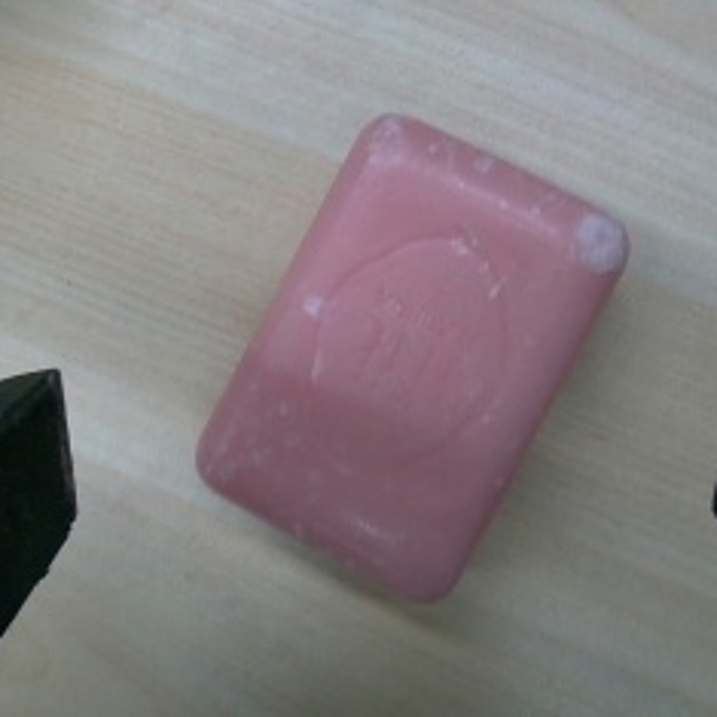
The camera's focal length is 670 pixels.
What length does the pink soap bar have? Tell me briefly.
Lengthwise, the pink soap bar comes in at around 0.073 m.
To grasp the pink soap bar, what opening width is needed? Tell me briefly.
The span of the pink soap bar from edge to edge is 0.049 m.
